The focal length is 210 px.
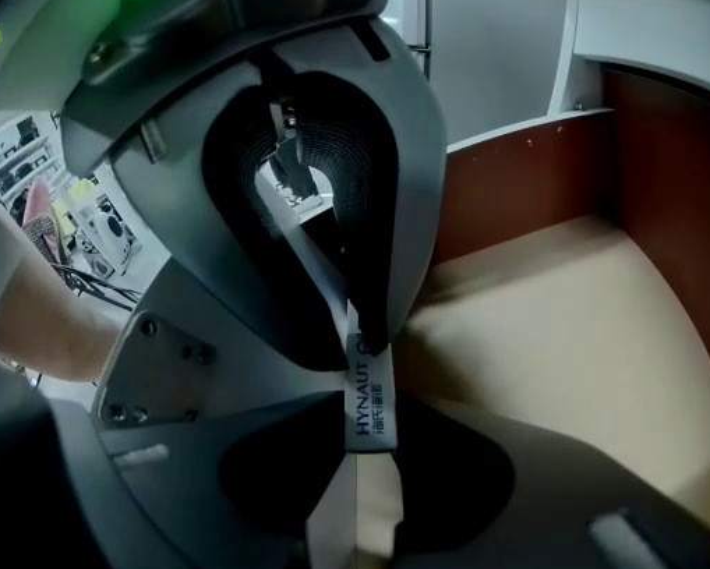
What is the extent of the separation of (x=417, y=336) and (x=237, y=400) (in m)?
0.139

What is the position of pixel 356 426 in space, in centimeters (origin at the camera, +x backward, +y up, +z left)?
(-6.9, -5.2, 0.0)

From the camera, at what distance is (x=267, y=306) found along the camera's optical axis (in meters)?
0.083

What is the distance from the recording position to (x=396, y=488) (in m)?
0.104

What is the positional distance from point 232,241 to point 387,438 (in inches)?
3.64

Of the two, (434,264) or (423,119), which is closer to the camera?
(423,119)

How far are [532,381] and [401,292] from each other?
0.112m

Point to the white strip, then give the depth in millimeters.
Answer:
(321, 275), 185 millimeters

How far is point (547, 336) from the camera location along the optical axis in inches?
4.45

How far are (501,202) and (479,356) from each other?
0.128 metres

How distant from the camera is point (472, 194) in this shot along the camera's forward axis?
147 mm

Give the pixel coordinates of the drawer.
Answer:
[582, 346]

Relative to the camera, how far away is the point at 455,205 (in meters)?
0.156

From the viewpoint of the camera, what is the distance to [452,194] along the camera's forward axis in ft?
0.488

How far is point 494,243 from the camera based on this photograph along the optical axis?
0.590ft

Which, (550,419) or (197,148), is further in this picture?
(550,419)

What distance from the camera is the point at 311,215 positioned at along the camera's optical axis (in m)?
0.173

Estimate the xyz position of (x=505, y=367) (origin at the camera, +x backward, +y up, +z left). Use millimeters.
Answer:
(-119, -57, -104)
